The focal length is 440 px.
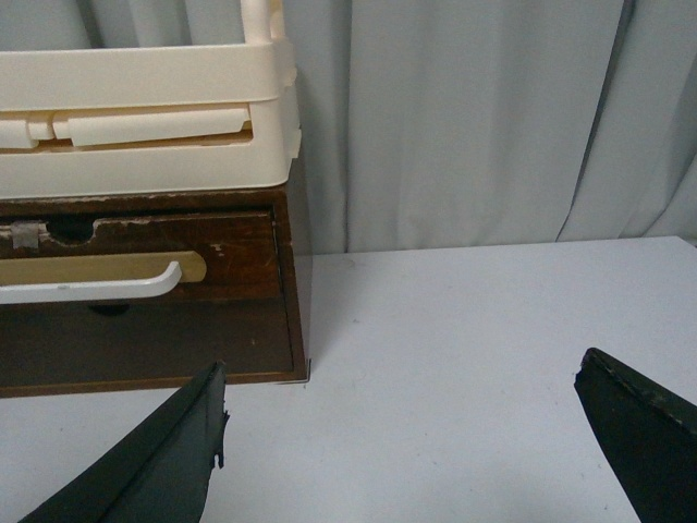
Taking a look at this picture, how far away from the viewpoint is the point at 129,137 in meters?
0.323

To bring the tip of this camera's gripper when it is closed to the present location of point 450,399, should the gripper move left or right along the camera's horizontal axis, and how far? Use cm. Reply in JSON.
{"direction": "right", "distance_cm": 9.5}

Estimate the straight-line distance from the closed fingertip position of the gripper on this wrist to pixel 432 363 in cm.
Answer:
40.4

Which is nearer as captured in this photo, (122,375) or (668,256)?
(122,375)

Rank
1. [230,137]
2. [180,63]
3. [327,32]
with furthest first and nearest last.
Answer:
[327,32] > [230,137] > [180,63]

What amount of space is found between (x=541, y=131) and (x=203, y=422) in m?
0.619

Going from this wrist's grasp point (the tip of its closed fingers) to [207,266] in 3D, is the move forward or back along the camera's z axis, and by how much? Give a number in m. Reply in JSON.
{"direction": "forward", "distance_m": 0.265}

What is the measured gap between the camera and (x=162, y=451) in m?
0.072

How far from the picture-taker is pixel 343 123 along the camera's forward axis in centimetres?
57.2

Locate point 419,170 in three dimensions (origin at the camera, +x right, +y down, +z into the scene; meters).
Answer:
(0.099, -0.135, 0.609)

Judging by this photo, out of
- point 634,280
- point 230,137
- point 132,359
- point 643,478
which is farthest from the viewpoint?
point 634,280

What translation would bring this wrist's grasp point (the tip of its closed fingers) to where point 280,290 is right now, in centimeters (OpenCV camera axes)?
(-6.9, -0.2, 28.6)

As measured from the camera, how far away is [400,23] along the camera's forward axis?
502mm

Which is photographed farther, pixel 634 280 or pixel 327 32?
pixel 634 280

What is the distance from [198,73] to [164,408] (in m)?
0.287

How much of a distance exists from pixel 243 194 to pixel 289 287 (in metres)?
0.094

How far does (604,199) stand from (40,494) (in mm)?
770

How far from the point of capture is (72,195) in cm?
34.2

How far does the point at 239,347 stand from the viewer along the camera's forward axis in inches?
16.81

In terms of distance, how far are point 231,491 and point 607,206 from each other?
645 mm

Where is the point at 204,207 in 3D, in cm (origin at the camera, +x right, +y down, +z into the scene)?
(-11.8, -4.8, 35.2)

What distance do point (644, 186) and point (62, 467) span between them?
0.804 meters

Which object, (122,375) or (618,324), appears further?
(618,324)

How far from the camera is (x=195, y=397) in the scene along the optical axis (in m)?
0.084

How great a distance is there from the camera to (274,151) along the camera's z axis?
34.1cm

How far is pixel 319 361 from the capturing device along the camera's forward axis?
49.0 centimetres

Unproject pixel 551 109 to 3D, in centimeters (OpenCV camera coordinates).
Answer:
(26.9, -20.9, 57.1)
